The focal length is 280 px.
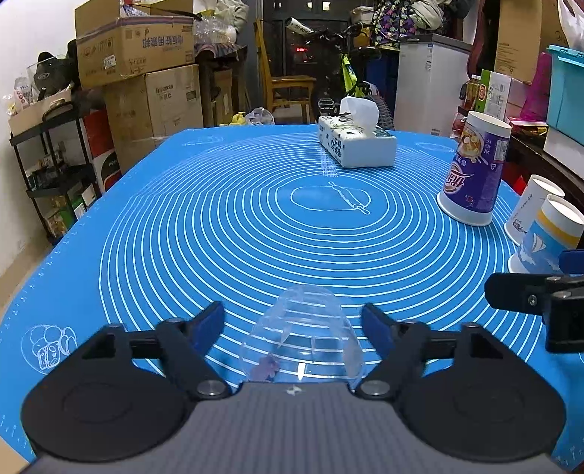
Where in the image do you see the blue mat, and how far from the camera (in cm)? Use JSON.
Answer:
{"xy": [227, 219], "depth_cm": 29.8}

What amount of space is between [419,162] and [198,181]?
1.200ft

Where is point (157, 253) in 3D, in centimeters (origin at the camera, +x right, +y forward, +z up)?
(-13.3, 25.4, -1.6)

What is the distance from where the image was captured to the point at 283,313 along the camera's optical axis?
199 millimetres

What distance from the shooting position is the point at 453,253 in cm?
24.7

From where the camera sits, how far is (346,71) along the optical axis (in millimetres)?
1224

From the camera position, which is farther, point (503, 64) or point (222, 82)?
point (222, 82)

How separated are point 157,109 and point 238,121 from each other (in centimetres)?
84.0

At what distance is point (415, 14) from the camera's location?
4.177 ft

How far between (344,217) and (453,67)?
1387 mm

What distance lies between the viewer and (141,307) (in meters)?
0.199

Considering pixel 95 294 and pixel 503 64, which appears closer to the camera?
pixel 95 294

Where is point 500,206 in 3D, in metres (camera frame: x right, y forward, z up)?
(0.305, 0.325, 0.046)

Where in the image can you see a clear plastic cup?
(302, 339)

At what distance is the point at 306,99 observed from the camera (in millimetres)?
1989

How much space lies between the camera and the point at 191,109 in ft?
3.623

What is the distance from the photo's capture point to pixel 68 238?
27.6cm

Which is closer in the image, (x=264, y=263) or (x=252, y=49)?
(x=264, y=263)

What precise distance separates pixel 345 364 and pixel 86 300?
0.226 metres
